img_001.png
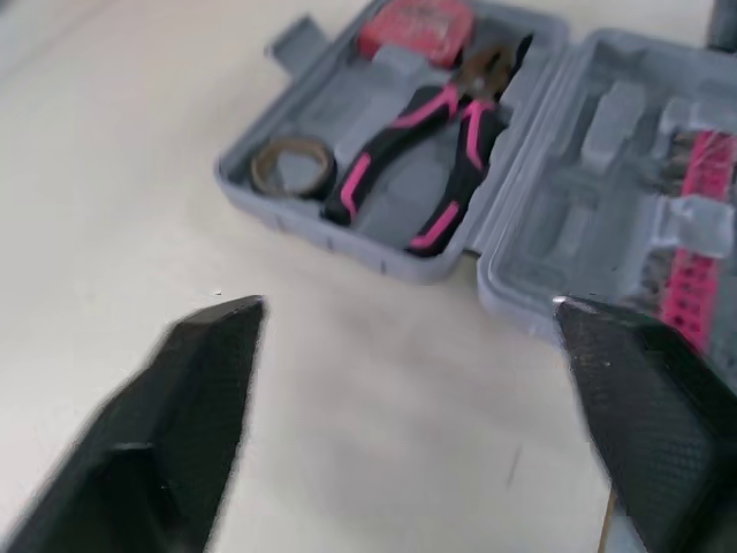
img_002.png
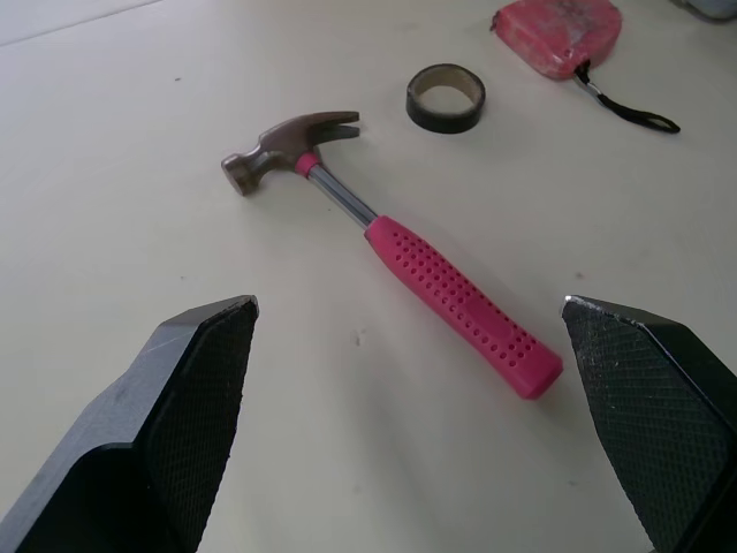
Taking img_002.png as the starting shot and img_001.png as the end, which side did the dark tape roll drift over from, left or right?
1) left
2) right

2)

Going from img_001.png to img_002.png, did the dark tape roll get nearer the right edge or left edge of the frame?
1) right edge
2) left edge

1)

